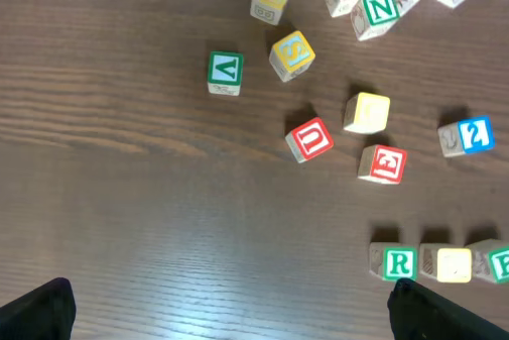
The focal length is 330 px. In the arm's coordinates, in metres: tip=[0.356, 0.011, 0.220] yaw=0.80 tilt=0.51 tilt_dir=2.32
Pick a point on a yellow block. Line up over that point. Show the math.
Yellow block: pixel (454, 258)
Going straight down, the gripper lands at: (221, 230)
Gap right in the image ~ 0.210 m
Gap up in the image ~ -0.022 m
Image right, in the arm's axes = (cos(yaw), sin(yaw)) = (cos(0.80), sin(0.80)) = (0.697, 0.717)
Image up, in the arm's axes = (-sin(yaw), cos(yaw)) = (-0.717, 0.697)
Move = gap right * image right + gap up * image up = 0.210 * (0.697, 0.717) + (-0.022) * (-0.717, 0.697) = (0.162, 0.135) m
Target = tip + move = (0.356, 0.011) + (0.162, 0.135) = (0.518, 0.146) m
Distance to move = sqrt(0.162**2 + 0.135**2) = 0.211 m
Already lined up (within 0.02 m)? 0.211 >= 0.02, so no
